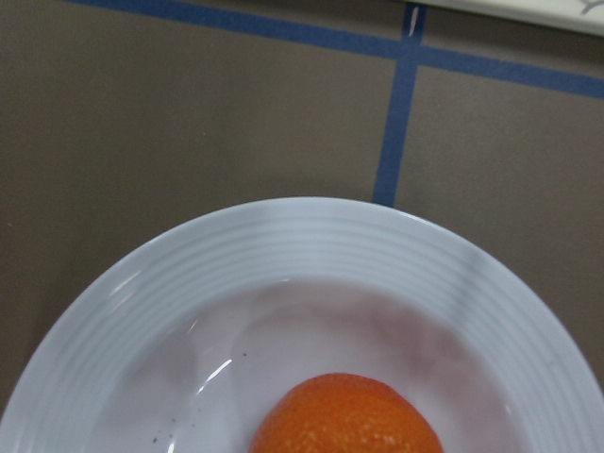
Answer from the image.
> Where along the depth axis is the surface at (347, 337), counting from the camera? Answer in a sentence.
Measured from the camera, the surface at (347, 337) is 17.9 cm away.
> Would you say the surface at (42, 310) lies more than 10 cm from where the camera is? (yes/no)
Yes.
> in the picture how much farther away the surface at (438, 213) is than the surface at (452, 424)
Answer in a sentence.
The surface at (438, 213) sits deeper in the scene than the surface at (452, 424), by 3.0 cm.
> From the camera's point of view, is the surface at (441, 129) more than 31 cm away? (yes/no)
No.
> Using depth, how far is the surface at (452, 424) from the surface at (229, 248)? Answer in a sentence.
Measured point to point, the surface at (452, 424) and the surface at (229, 248) are 11.0 cm apart.
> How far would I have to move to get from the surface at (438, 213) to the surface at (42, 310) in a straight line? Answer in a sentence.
The surface at (438, 213) and the surface at (42, 310) sit about 18.1 cm from each other.
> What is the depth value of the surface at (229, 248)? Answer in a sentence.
The surface at (229, 248) has a depth from the camera of 16.5 cm.
